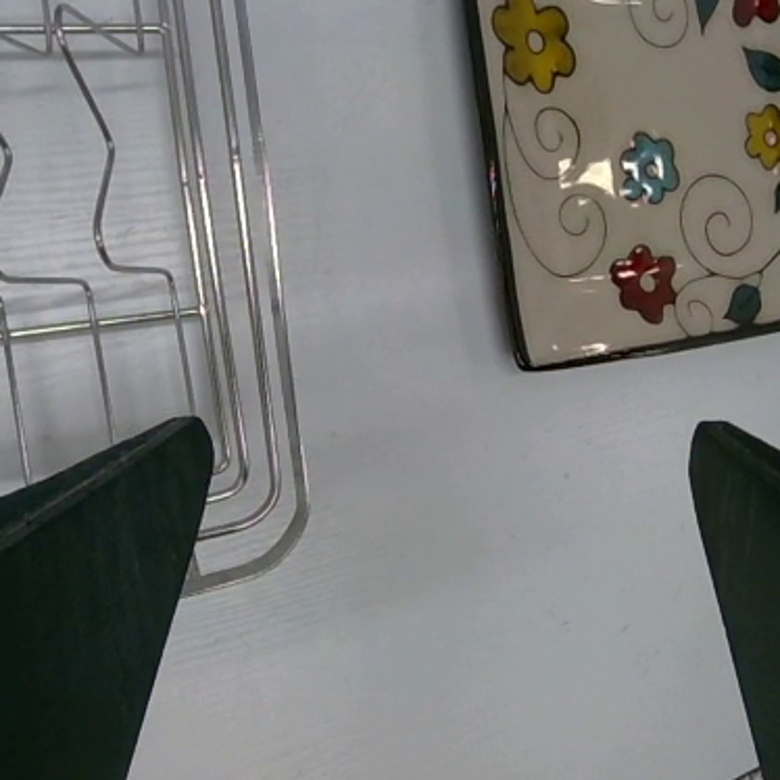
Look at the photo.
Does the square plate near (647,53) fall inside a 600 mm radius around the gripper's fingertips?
yes
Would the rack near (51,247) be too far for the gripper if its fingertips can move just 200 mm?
yes
